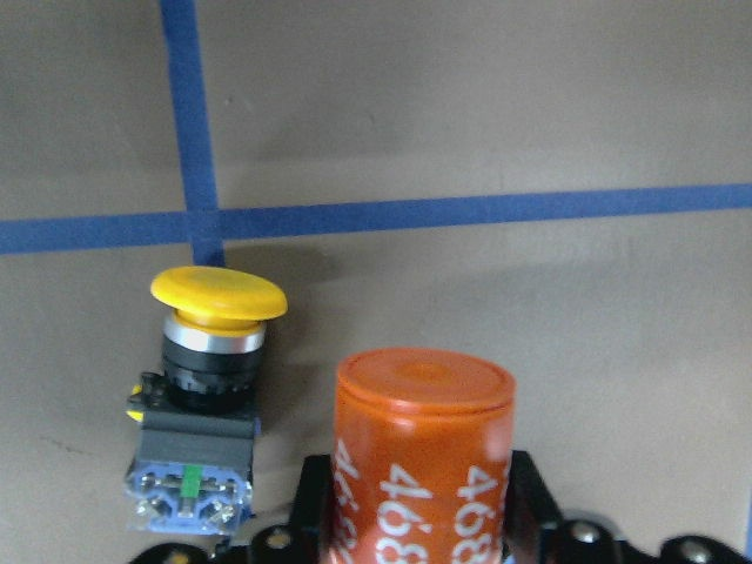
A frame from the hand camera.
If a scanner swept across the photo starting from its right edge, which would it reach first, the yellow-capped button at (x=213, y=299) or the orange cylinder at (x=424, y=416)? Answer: the orange cylinder
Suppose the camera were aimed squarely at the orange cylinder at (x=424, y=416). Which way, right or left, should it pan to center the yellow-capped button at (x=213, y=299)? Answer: left
